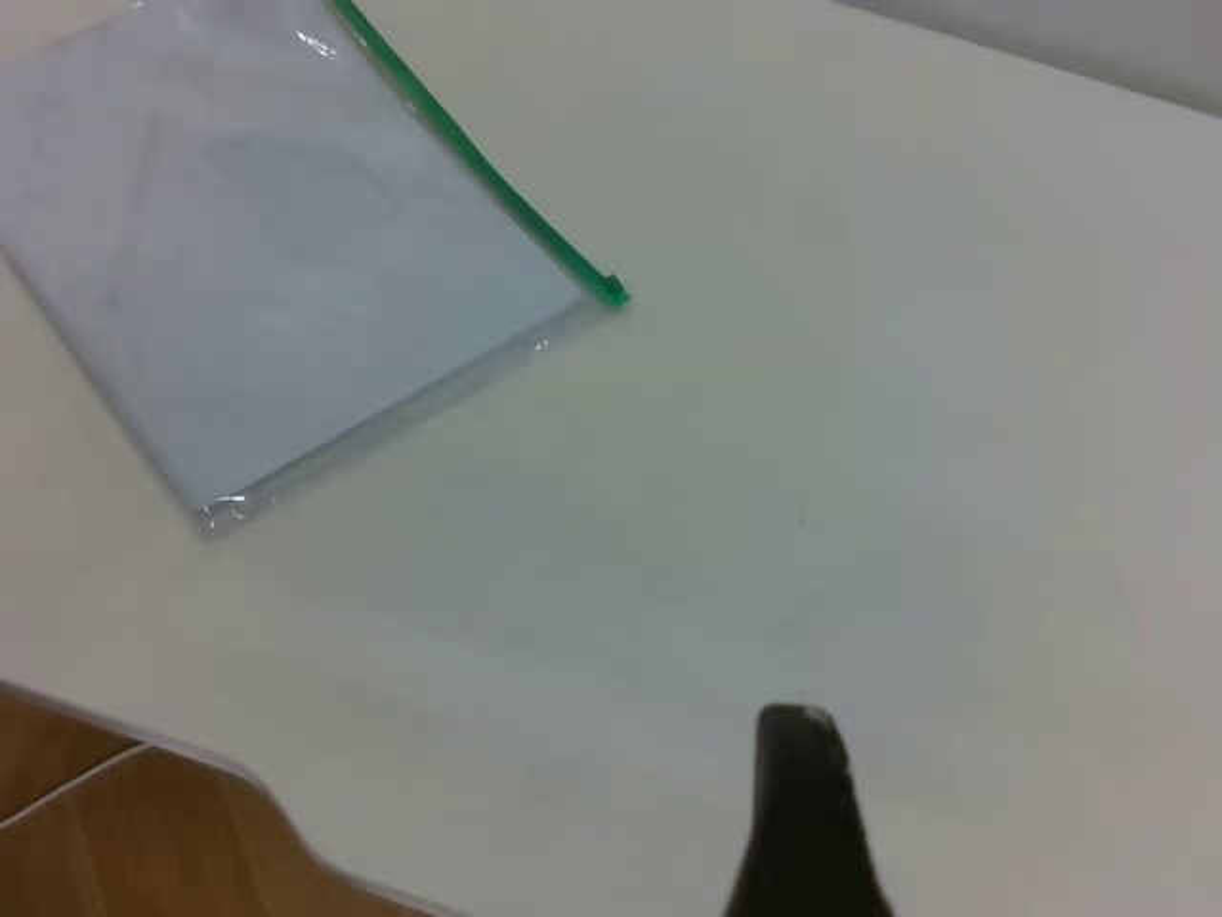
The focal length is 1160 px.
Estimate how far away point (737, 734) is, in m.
0.482
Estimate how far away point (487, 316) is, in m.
0.583
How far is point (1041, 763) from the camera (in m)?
0.489
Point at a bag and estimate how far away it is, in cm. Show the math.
Location: (289, 268)
Endpoints: (57, 330), (443, 110)
Span in the image = sqrt((443 - 57)^2 + (330 - 110)^2) = 444 px
Physical span: about 23.7 cm
Distance from the camera = focal length * physical span / span in the image = 1160 * 23.7 / 444 = 61.9 cm
